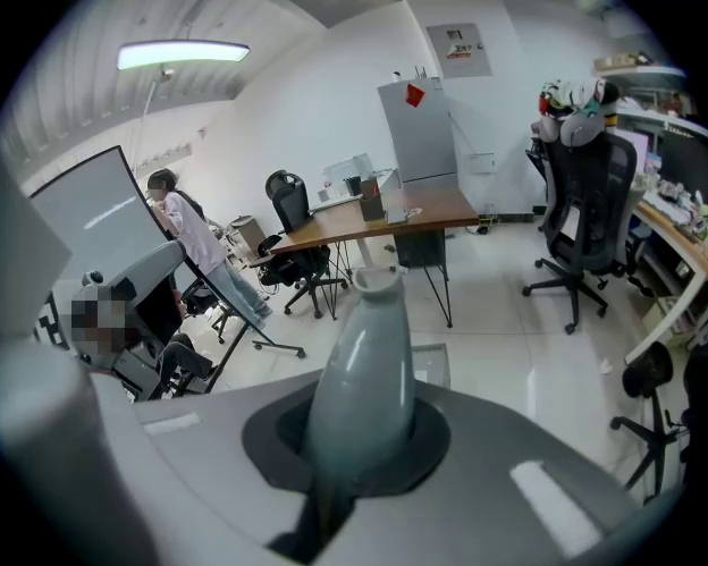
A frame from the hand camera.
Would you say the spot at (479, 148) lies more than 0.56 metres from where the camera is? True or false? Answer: True
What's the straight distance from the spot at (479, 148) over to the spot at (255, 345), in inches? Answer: About 112.5 inches
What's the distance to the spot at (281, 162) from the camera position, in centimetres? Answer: About 205.8 centimetres
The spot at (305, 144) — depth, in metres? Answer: About 1.823 metres
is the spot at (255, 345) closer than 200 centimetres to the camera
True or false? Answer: True
